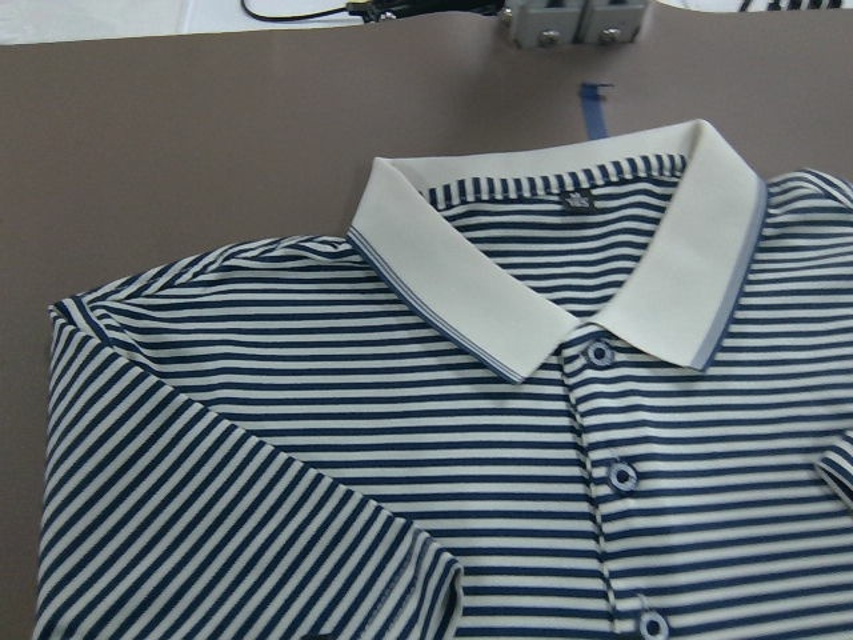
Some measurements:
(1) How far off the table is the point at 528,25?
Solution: approximately 1.9 cm
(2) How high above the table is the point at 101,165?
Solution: approximately 0.0 cm
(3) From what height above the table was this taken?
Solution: approximately 23.2 cm
